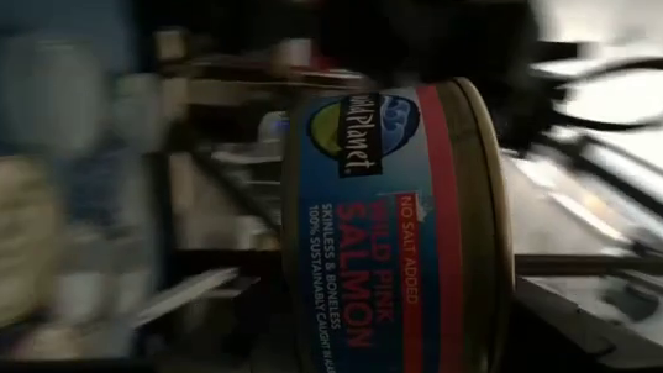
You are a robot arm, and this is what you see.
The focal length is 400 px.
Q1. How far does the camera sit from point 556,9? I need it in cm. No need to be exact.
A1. 306

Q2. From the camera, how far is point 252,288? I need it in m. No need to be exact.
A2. 0.08

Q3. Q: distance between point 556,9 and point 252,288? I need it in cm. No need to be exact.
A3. 373

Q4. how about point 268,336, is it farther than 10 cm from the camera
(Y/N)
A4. N

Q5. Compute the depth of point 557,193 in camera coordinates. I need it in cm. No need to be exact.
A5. 314

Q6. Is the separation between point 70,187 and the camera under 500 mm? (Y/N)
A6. Y

